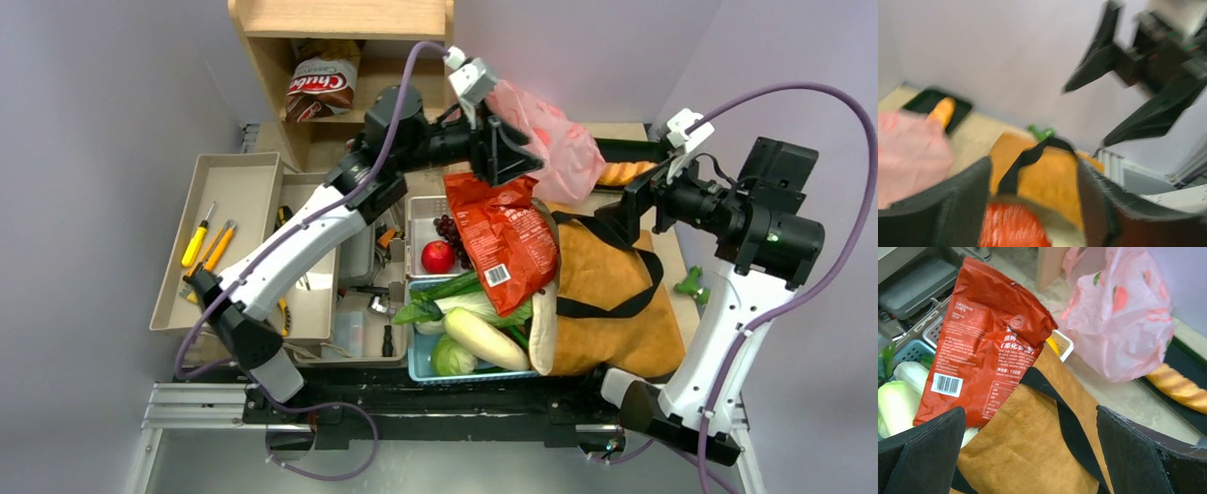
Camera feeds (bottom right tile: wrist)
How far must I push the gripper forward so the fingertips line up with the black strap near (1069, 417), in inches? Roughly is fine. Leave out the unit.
4
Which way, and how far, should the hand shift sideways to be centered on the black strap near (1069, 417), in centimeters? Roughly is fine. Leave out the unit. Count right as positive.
5
